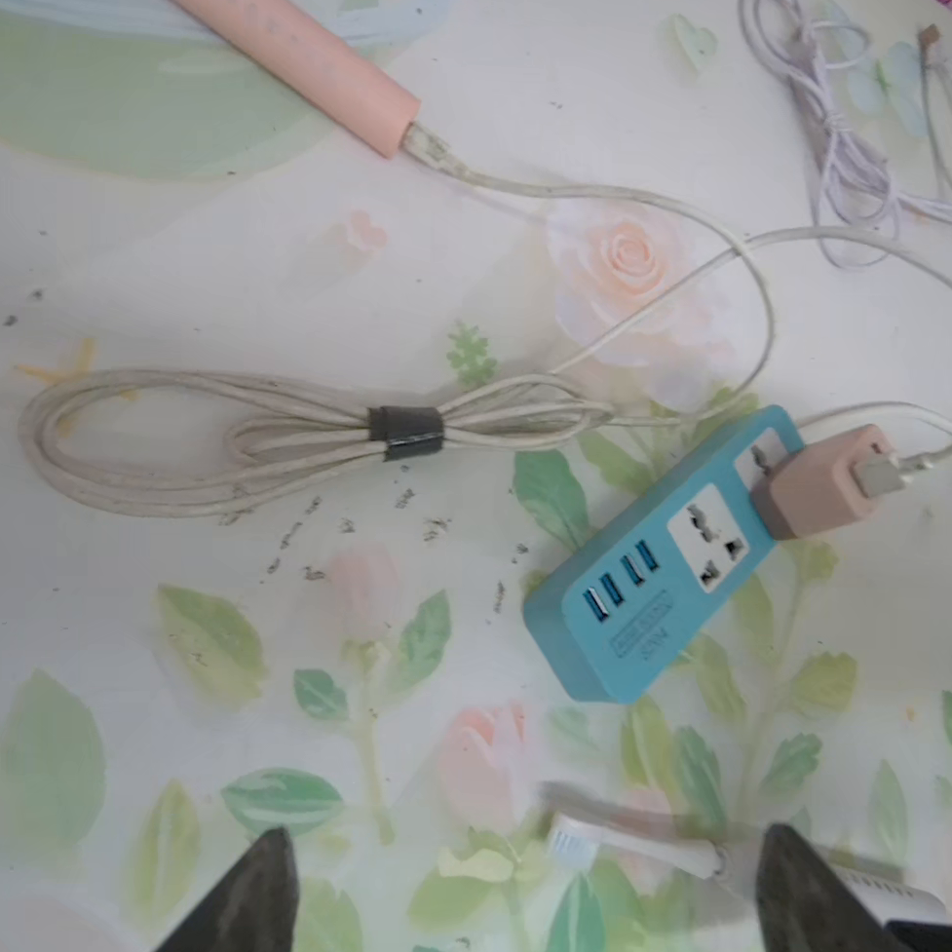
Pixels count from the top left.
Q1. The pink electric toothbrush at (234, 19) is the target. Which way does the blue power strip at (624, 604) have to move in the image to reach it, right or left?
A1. Left.

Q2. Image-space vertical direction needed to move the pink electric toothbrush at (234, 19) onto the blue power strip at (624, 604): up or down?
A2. Down.

